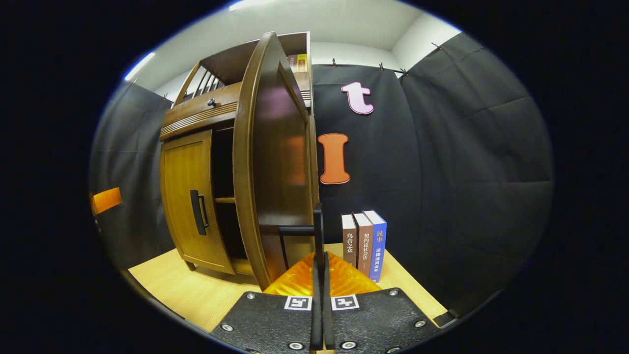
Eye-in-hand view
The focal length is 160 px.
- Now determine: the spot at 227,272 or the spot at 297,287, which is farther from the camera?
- the spot at 227,272
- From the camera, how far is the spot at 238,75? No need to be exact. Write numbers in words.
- twenty-six inches
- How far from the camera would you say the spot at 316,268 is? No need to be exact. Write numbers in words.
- four inches
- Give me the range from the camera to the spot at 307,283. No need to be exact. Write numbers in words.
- three inches
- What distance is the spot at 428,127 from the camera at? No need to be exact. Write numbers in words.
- thirty-one inches
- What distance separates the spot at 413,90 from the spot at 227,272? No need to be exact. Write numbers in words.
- sixty-one inches
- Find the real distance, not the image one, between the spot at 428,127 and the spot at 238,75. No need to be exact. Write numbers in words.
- fifty inches
